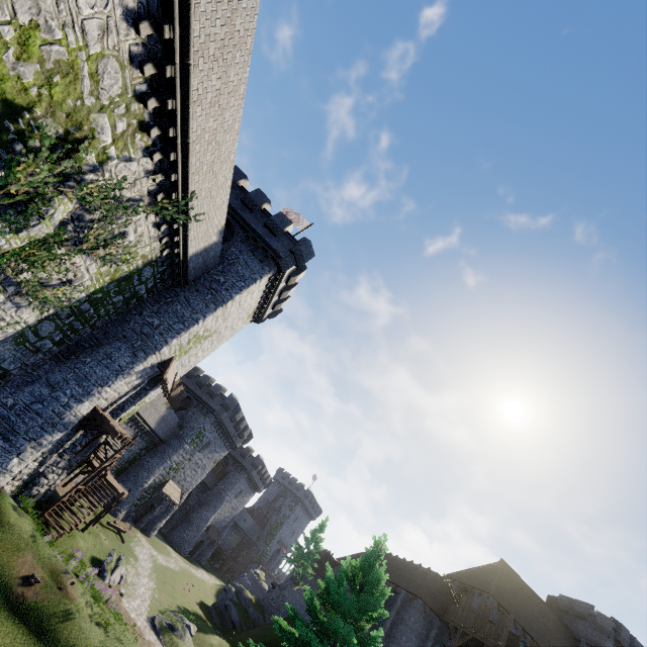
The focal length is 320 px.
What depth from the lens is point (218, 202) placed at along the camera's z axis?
643 inches

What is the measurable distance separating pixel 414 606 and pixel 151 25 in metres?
41.1

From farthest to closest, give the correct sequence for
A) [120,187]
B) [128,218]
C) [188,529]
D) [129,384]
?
[188,529] → [129,384] → [128,218] → [120,187]

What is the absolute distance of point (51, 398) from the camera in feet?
50.2

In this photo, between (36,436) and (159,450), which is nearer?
(36,436)

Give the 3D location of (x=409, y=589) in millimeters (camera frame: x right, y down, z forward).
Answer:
(8116, 25012, 30375)

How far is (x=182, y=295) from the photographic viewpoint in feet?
66.8

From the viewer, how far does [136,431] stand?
108 feet

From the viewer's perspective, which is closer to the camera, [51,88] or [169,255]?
[51,88]

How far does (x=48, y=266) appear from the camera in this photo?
11516 millimetres

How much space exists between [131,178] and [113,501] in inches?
955

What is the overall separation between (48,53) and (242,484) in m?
59.8

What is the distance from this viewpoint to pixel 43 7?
269 inches

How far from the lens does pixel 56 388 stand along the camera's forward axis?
15.6 m

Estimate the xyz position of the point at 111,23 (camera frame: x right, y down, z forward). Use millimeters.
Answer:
(-5168, -7315, 7895)

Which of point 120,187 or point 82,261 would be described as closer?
point 120,187

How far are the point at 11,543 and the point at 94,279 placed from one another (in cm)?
1164

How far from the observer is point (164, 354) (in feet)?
64.8

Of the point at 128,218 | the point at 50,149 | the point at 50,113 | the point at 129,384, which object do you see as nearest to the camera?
the point at 50,113

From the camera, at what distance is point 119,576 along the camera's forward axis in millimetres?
22422

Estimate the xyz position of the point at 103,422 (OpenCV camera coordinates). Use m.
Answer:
(-11.72, 5.26, 17.25)

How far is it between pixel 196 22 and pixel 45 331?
45.7ft

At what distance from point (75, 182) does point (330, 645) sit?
68.0 ft
